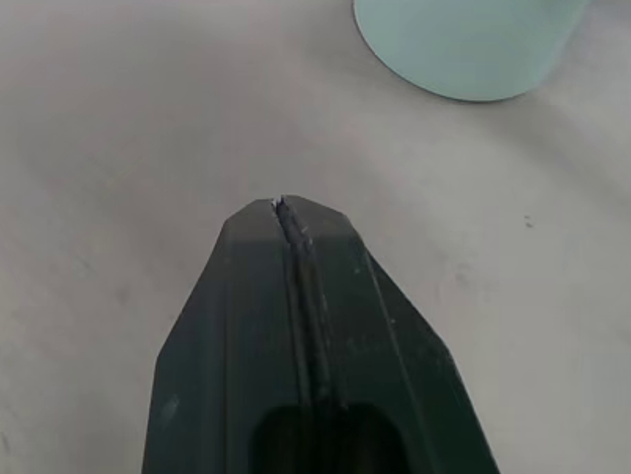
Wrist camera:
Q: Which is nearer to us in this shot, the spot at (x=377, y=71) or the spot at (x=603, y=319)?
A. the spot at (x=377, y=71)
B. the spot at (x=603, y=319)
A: B. the spot at (x=603, y=319)
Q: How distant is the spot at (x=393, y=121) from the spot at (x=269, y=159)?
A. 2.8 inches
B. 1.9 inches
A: B. 1.9 inches
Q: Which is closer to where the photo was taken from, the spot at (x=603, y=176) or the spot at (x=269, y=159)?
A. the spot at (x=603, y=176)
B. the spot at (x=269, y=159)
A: B. the spot at (x=269, y=159)
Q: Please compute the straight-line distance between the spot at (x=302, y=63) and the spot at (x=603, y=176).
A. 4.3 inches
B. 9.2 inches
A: A. 4.3 inches
